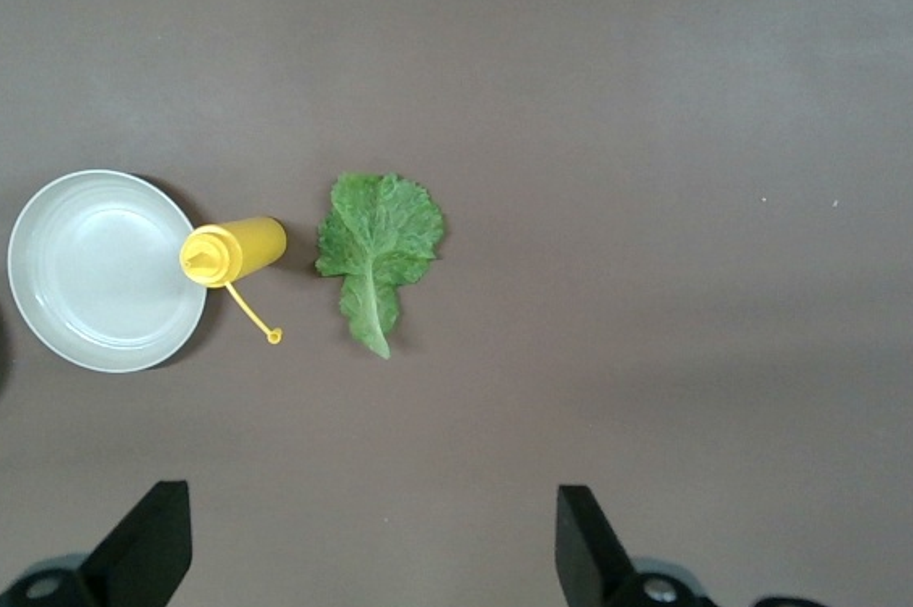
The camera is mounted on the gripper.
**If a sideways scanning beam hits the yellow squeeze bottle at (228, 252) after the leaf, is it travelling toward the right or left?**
left

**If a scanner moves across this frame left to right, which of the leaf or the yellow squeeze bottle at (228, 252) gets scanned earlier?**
the yellow squeeze bottle

